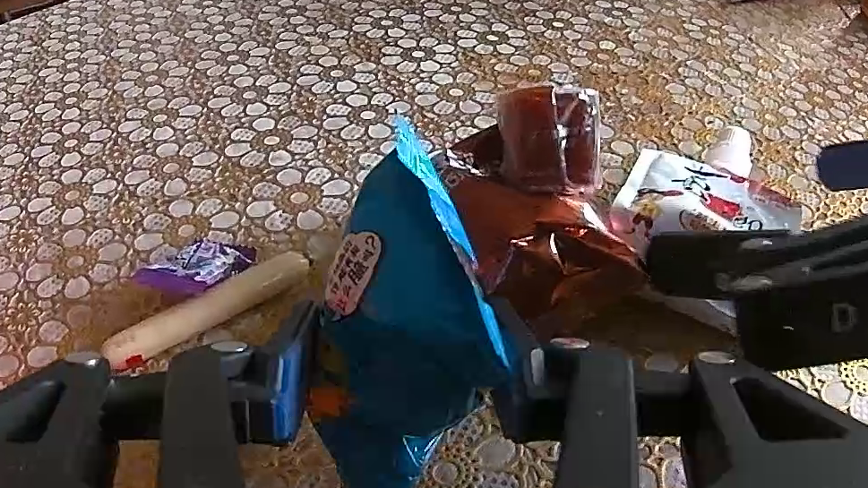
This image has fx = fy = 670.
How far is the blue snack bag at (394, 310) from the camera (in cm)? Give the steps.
Physical size ≈ 3.3 cm
Opposite edges: (325, 300), (499, 327)
Size in the image = √((499 − 325)² + (327 − 300)²) = 176 px
Distance = focal length × physical size / size in the image = 670 × 3.3 / 176 = 12.6 cm
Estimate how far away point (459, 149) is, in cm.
21.5
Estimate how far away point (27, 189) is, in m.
0.279
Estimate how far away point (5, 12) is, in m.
1.462
